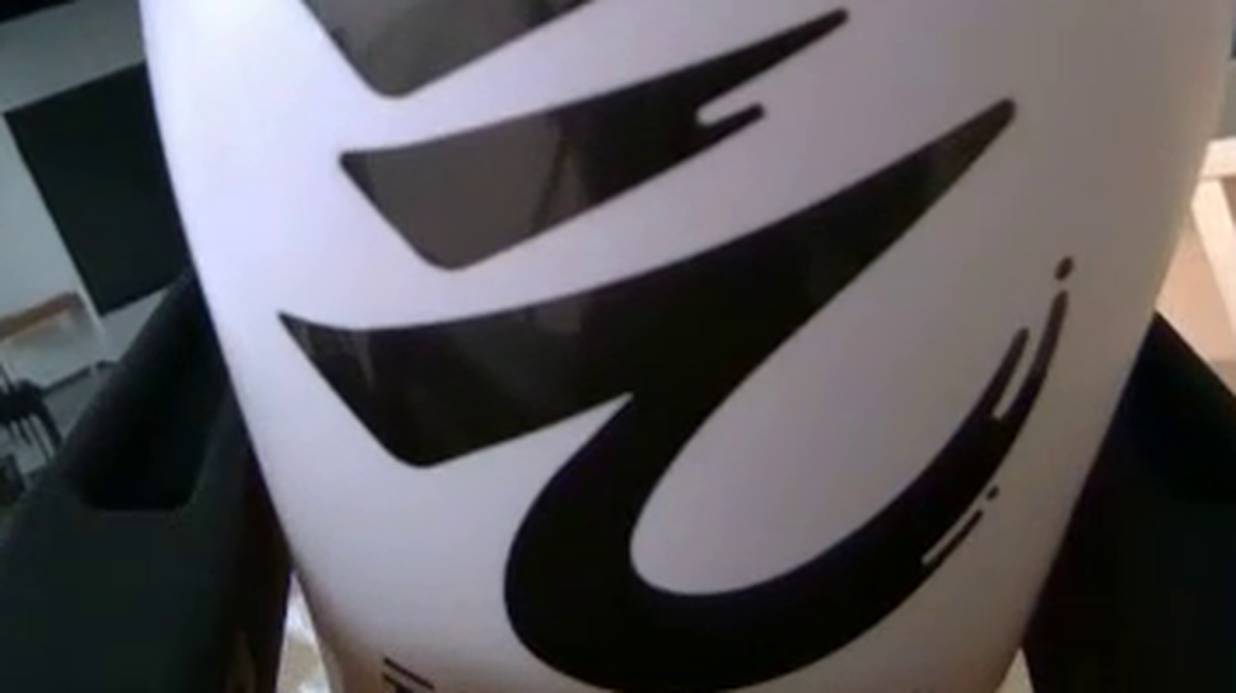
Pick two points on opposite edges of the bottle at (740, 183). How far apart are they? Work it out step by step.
Physical span: about 6.1 cm
Endpoints: (173, 183), (1188, 183)
Apparent span = 1188 - 173 = 1015 px
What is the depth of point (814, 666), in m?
0.073
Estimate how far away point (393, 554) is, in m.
0.074
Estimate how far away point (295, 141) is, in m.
0.062
